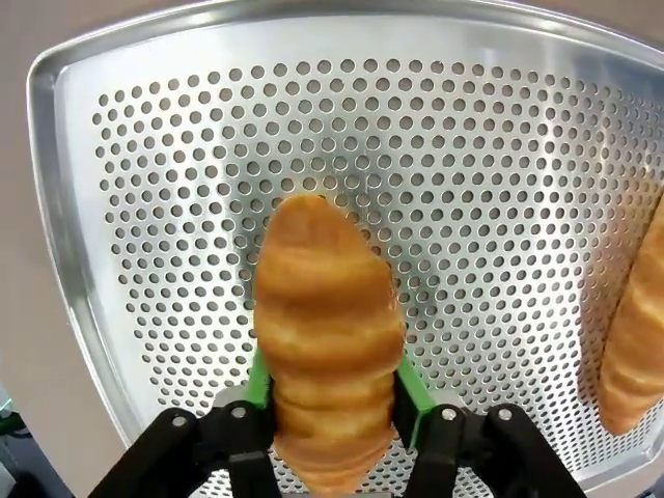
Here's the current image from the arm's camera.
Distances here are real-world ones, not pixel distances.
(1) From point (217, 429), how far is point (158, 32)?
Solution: 13.6 centimeters
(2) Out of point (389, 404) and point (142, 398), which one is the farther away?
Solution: point (142, 398)
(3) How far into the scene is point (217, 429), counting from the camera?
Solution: 9.5 centimeters
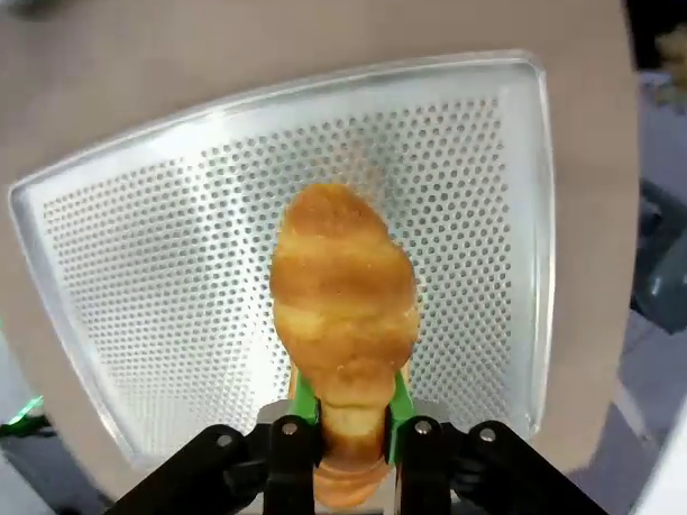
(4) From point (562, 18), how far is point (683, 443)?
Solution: 51.6 centimeters
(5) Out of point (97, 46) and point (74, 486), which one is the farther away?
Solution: point (74, 486)
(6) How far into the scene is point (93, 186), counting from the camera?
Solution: 26.2 centimeters
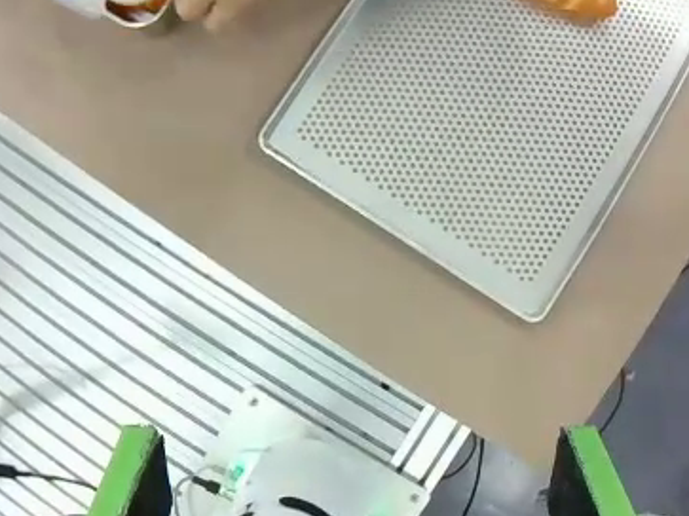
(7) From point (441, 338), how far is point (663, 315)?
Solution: 106.3 centimeters
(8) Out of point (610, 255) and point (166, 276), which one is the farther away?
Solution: point (166, 276)
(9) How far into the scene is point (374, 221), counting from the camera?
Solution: 61.4 centimeters
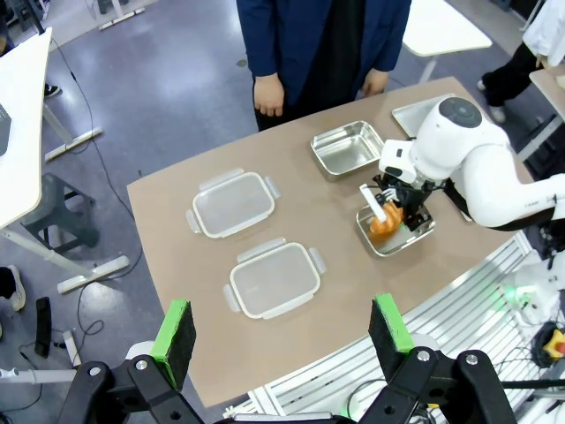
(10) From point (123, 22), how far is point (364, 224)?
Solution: 314.9 centimeters
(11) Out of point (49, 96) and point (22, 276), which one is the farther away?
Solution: point (49, 96)
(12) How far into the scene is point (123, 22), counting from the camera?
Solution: 248.8 centimeters
